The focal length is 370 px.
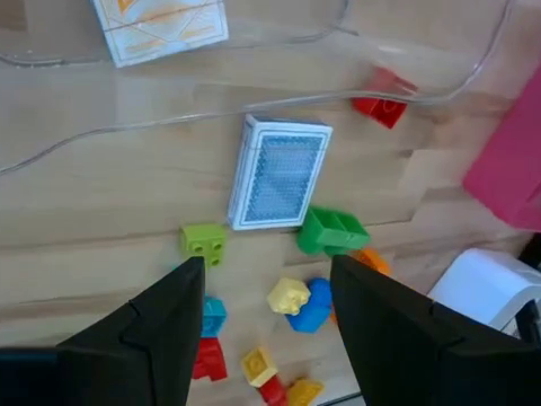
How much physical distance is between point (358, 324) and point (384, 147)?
280 mm

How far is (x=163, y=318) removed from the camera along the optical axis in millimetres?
66

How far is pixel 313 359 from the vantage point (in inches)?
19.96

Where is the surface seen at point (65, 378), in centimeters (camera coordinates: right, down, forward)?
(-2.0, 1.7, 3.4)

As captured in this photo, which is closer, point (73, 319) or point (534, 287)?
point (73, 319)

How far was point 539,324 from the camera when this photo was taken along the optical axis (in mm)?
730

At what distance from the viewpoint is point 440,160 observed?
389 millimetres

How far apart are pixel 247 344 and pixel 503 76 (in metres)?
0.379

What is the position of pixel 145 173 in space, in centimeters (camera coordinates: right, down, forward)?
(-9.0, -2.1, 25.5)

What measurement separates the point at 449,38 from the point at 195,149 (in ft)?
0.738

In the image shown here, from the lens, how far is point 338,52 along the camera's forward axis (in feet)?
0.890

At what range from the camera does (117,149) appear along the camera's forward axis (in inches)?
9.33

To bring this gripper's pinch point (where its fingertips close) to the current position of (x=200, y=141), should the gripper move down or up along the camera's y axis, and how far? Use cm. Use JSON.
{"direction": "up", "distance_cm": 6.4}

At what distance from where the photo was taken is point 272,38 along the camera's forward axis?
24.4 cm

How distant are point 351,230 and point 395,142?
0.090 m

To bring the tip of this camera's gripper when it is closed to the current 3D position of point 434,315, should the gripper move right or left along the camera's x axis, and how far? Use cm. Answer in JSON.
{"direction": "right", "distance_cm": 3.0}

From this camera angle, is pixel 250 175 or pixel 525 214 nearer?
pixel 250 175

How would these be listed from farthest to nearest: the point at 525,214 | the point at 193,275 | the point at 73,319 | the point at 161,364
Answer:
the point at 525,214 → the point at 73,319 → the point at 193,275 → the point at 161,364

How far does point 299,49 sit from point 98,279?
23.4cm

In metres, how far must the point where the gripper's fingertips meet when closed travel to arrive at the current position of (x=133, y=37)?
0.150

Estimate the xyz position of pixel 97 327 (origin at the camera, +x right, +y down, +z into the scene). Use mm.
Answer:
(-31, 22, 62)

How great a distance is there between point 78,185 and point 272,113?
0.483 feet

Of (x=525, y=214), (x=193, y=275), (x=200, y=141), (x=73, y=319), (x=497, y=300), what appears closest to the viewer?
(x=193, y=275)

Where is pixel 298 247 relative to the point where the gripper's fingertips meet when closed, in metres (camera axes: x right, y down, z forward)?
(0.026, 0.024, 0.259)

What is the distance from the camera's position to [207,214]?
11.75 inches

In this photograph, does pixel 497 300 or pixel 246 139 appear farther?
pixel 497 300

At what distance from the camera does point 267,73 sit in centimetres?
25.6
